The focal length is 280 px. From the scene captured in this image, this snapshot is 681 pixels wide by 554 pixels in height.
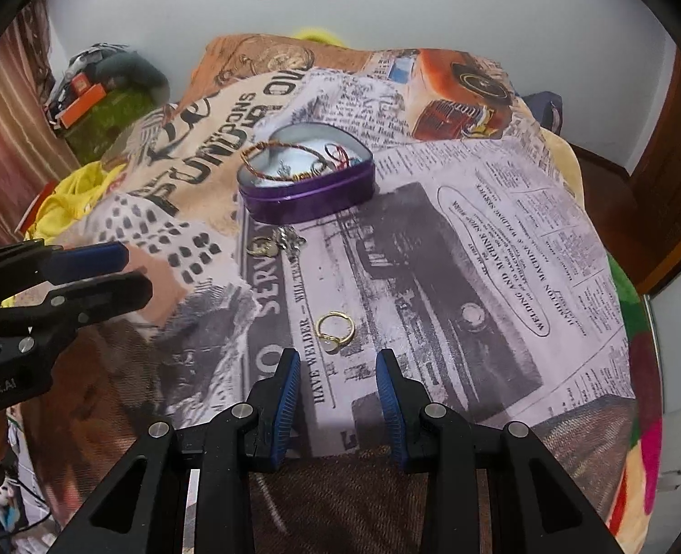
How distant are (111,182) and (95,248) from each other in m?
0.26

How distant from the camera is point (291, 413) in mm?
83

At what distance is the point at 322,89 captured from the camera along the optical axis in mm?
265

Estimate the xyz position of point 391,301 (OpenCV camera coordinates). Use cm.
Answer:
(2.7, 1.3, 14.3)

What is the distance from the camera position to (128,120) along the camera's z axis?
40.57 inches

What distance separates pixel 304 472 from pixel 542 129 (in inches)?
20.57

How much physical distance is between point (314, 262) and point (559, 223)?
198 mm

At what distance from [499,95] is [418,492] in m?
0.65

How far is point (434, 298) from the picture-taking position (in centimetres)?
14.2

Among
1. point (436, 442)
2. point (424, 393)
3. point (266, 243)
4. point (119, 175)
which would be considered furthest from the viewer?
point (119, 175)

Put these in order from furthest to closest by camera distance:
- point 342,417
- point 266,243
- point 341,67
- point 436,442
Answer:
1. point 341,67
2. point 266,243
3. point 342,417
4. point 436,442

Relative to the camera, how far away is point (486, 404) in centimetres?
10.2

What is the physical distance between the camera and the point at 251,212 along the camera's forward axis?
0.20 meters

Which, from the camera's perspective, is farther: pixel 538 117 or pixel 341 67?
pixel 538 117

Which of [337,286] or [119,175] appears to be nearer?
[337,286]

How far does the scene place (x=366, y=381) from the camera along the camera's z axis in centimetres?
11.9

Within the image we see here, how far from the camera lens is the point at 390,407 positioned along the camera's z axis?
88 millimetres

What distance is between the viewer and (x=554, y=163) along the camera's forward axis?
267mm

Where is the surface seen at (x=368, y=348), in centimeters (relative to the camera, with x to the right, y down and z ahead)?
(1.3, 3.3, 12.9)

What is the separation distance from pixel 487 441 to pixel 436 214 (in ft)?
0.49

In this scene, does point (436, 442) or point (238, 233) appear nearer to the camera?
point (436, 442)

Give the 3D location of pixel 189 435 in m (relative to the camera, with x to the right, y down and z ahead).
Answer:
(-0.042, 0.044, 0.061)

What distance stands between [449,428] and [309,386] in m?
0.07
